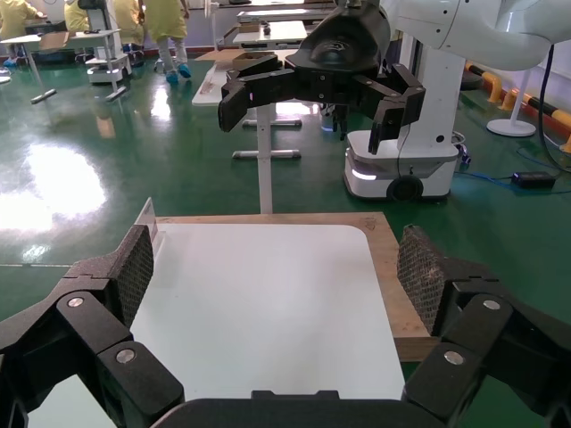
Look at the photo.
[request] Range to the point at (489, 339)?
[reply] 9.6 centimetres
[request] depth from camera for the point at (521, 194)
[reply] 217.6 centimetres
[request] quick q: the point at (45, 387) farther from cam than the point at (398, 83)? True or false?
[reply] false
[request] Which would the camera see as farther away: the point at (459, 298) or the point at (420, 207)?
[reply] the point at (420, 207)
